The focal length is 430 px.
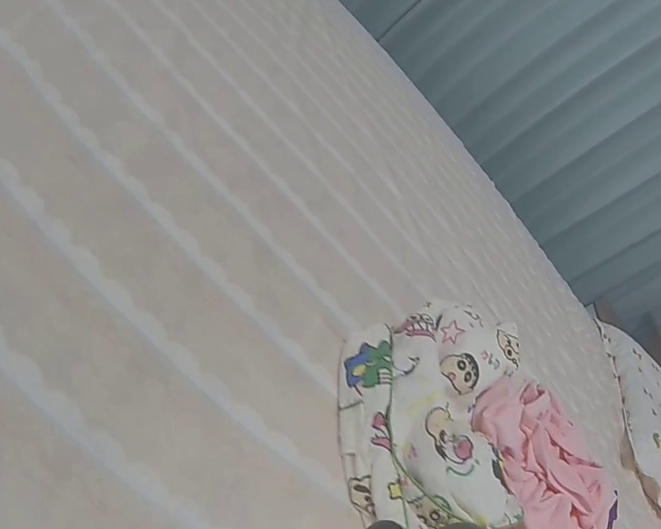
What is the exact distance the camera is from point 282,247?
1.307ft

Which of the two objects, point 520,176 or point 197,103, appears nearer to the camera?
point 197,103

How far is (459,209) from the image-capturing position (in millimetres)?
835

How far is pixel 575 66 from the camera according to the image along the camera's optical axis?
131.5cm

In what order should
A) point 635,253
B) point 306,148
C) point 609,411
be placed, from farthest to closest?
point 635,253 > point 609,411 > point 306,148

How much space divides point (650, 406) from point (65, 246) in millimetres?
1220

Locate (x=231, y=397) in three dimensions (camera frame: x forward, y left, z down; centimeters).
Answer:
(27.2, 6.7, 8.3)

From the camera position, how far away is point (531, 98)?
4.672 ft

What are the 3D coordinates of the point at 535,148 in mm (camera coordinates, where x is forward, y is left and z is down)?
(1481, -726, -462)

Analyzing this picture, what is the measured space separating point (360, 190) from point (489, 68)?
1183 mm

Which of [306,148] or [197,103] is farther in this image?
[306,148]

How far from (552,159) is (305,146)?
126.9cm

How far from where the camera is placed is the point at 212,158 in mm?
410

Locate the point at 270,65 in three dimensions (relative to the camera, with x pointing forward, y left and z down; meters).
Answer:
(0.623, 0.092, -0.286)

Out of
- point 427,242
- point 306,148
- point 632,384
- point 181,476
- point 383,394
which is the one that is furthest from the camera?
point 632,384

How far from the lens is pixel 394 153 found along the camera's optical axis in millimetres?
757

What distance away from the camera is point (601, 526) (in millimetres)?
372

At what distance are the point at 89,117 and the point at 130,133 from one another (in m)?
0.04

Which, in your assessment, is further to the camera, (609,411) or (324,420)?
(609,411)

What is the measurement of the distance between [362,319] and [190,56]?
0.36 meters

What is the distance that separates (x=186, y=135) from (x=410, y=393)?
1.004 ft

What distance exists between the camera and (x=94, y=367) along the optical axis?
230 millimetres

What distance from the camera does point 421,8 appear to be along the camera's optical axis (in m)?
1.47
